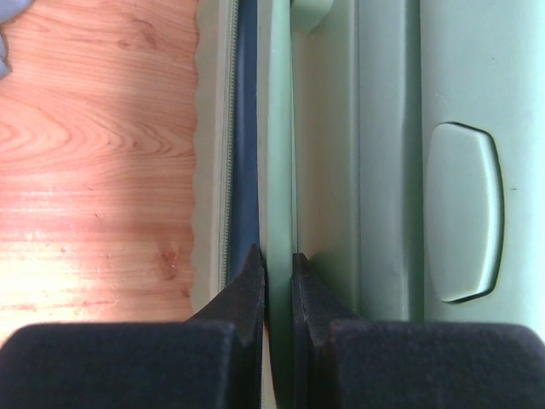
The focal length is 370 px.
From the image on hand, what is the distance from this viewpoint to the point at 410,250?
0.110m

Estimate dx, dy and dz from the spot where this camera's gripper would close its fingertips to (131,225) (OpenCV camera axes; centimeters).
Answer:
(-11.8, -0.4, 14.7)

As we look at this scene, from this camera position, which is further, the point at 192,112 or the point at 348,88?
the point at 192,112

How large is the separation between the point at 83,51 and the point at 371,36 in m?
0.233

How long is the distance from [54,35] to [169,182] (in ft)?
0.420

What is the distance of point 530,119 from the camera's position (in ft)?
0.312

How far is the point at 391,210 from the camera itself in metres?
0.112

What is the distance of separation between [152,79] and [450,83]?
0.807ft

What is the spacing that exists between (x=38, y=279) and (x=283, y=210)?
23.6 cm

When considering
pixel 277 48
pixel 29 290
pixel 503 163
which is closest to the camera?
pixel 503 163

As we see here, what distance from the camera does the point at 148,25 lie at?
286mm

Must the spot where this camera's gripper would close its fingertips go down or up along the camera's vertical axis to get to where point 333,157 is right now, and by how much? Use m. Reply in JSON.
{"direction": "up", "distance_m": 0.037}

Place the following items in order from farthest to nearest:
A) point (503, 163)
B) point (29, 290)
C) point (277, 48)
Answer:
1. point (29, 290)
2. point (277, 48)
3. point (503, 163)

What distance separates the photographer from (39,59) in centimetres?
25.9

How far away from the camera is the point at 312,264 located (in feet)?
0.436

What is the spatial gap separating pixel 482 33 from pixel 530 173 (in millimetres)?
41

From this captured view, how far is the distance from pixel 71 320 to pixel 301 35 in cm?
26.6

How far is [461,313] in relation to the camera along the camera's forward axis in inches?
3.93

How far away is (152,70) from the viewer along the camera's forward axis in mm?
290

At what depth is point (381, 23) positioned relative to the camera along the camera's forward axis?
0.377 feet

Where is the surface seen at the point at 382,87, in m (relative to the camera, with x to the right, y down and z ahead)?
(0.035, -0.037, 0.115)

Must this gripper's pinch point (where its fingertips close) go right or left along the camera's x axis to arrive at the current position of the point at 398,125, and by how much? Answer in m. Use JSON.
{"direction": "right", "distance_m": 0.032}

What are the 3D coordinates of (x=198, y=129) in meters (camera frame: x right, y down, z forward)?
(-0.060, -0.061, 0.303)

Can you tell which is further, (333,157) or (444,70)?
(333,157)

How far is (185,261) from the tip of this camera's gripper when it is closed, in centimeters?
18.8

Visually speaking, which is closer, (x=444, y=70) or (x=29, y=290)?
(x=444, y=70)

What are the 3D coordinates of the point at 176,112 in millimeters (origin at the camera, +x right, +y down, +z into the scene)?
(-77, -75, 301)
